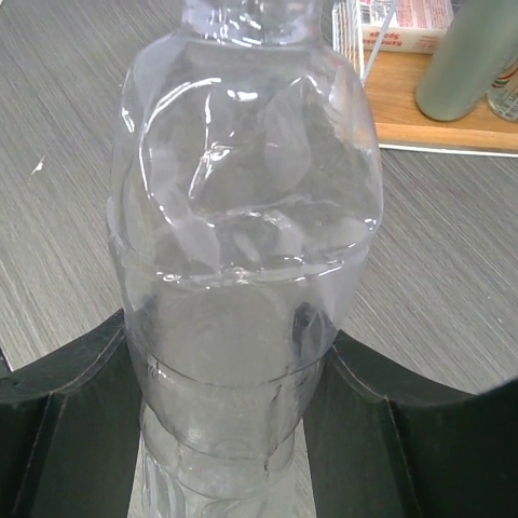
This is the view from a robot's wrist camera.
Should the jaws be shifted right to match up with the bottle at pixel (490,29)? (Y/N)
Y.
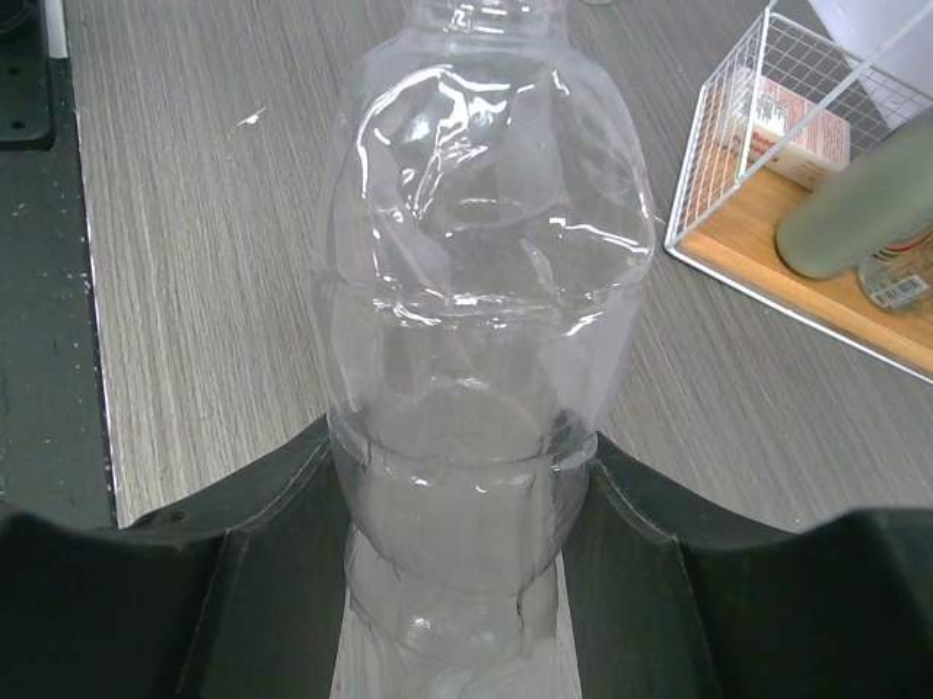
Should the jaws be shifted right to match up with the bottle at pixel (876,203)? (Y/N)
Y.
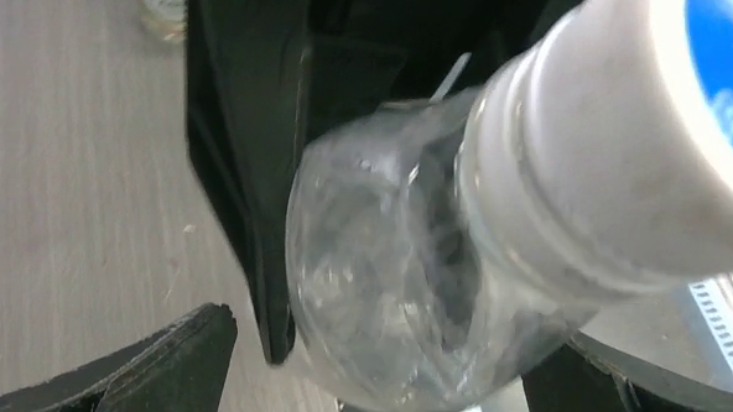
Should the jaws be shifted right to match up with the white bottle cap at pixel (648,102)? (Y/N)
Y.
